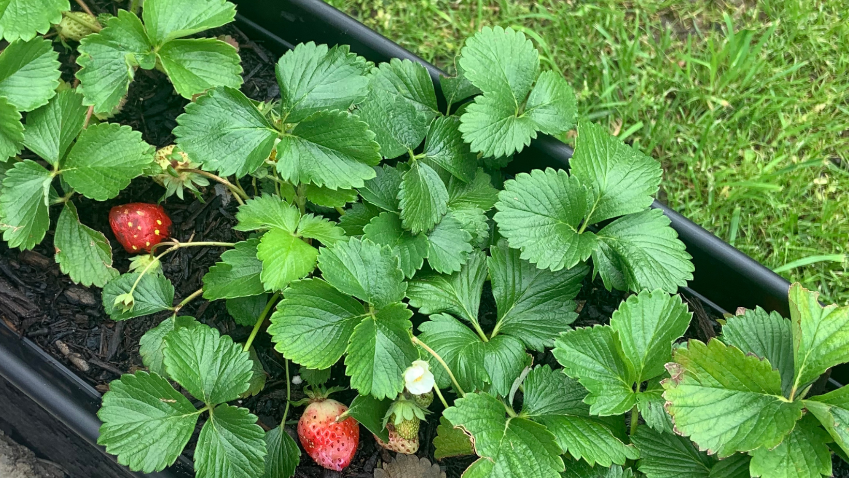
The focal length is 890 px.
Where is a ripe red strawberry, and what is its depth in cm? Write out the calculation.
Location: (328, 434)
Edges: (314, 399), (344, 467)
Size in pixels = sqrt((344 - 314)^2 + (467 - 399)^2) = 74 px
Physical size: about 3.9 cm
Depth = focal length * physical size / size in pixels = 890 * 3.9 / 74 = 46.9 cm
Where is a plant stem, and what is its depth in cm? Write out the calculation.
Location: (440, 363)
Edges: (414, 335), (465, 394)
Size in pixels = sqrt((465 - 414)^2 + (394 - 335)^2) = 78 px
Physical size: about 3.8 cm
Depth = focal length * physical size / size in pixels = 890 * 3.8 / 78 = 43.4 cm
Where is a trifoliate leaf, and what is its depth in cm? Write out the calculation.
Location: (727, 399)
Edges: (667, 367), (788, 431)
Size in pixels = sqrt((788 - 667)^2 + (431 - 367)^2) = 137 px
Physical size: about 6.2 cm
Depth = focal length * physical size / size in pixels = 890 * 6.2 / 137 = 40.3 cm
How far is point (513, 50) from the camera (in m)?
0.48
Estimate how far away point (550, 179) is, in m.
0.46
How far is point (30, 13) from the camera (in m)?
0.46
